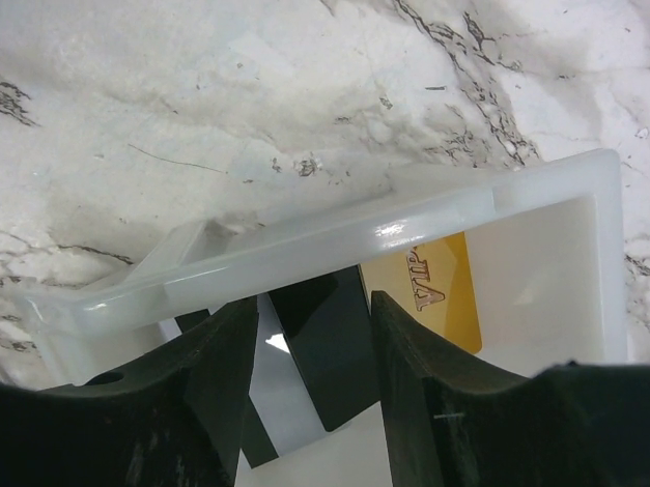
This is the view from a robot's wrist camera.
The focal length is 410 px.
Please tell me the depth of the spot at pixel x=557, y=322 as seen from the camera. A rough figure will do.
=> The estimated depth of the spot at pixel x=557, y=322 from the camera is 5 inches.
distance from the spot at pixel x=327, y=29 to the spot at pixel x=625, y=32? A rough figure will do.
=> Going straight from the spot at pixel x=327, y=29 to the spot at pixel x=625, y=32 covers 6 inches.
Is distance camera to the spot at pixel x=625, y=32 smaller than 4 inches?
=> No.
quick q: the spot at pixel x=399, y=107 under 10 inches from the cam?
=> Yes.
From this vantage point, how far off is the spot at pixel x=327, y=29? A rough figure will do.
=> From where the picture was taken, the spot at pixel x=327, y=29 is about 6 inches away.
